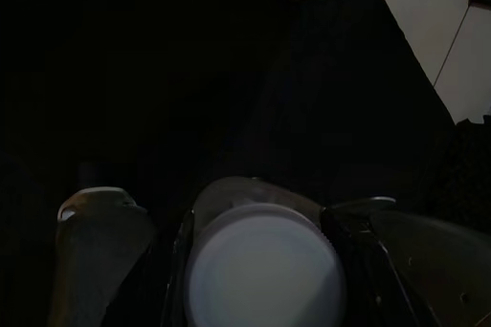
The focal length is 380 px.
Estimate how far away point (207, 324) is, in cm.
8.3
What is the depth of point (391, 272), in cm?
7.9
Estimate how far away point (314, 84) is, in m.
0.637
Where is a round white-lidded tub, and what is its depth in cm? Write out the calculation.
Location: (265, 291)
Opposite edges: (185, 289), (345, 289)
Apparent size = 345 - 185 = 160 px
True size ≈ 3.5 cm
Depth = focal length * true size / apparent size = 380 * 3.5 / 160 = 8.3 cm
